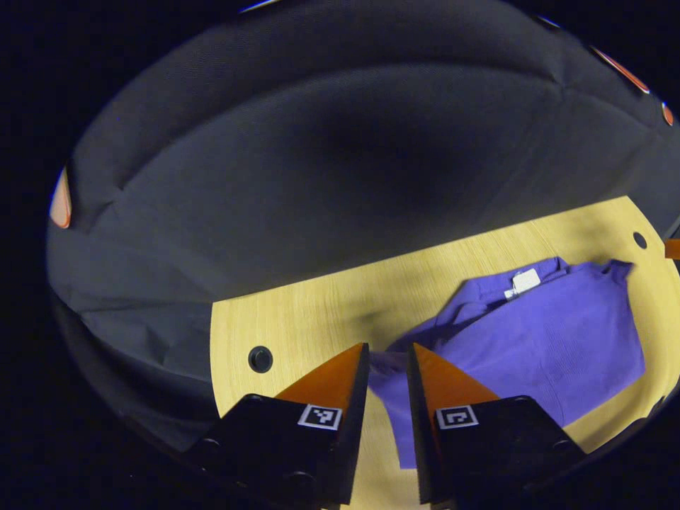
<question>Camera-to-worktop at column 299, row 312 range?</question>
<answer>393 millimeters.</answer>
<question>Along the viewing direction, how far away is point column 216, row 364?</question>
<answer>378 millimeters.</answer>
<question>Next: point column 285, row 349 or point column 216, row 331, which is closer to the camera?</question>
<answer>Point column 285, row 349.</answer>
